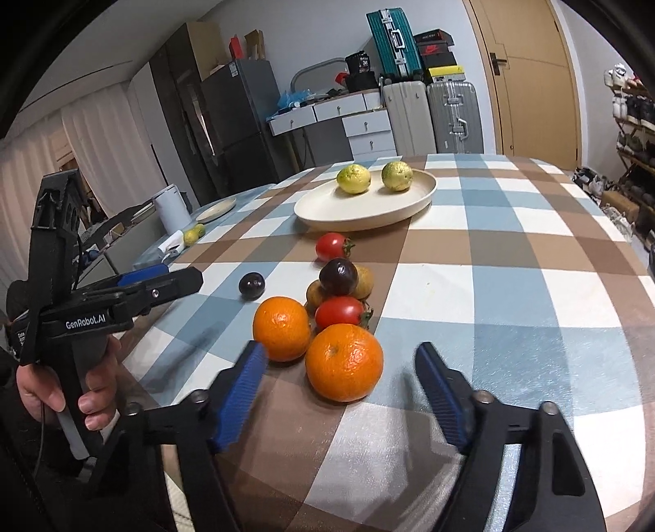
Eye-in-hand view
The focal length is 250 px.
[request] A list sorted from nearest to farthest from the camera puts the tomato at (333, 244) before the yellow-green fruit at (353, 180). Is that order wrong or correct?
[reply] correct
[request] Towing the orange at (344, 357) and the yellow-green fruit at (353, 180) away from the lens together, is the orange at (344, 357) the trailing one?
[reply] yes
